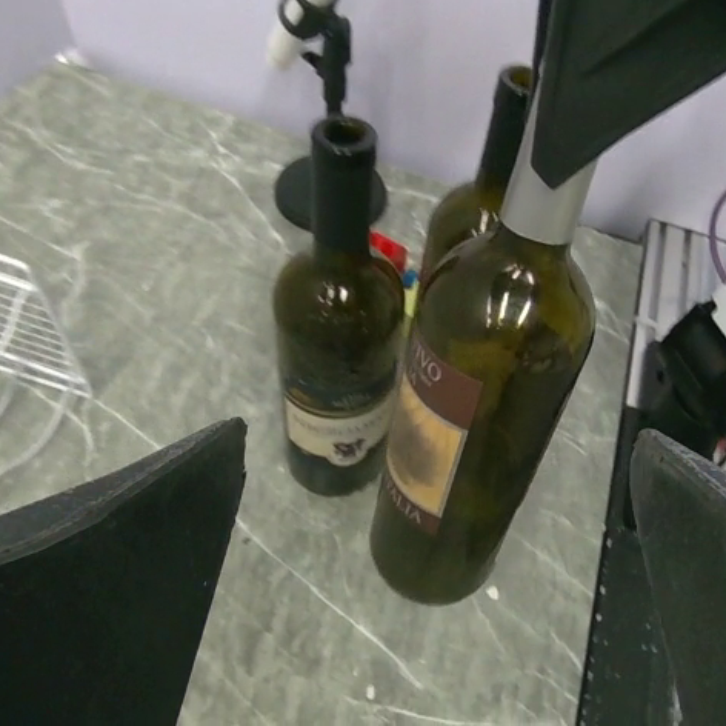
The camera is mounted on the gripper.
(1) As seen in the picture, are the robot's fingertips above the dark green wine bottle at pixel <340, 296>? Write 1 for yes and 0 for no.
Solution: 0
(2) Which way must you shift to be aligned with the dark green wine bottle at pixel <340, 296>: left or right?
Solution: left
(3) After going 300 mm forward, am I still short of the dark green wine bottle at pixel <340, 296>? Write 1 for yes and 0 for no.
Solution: 0
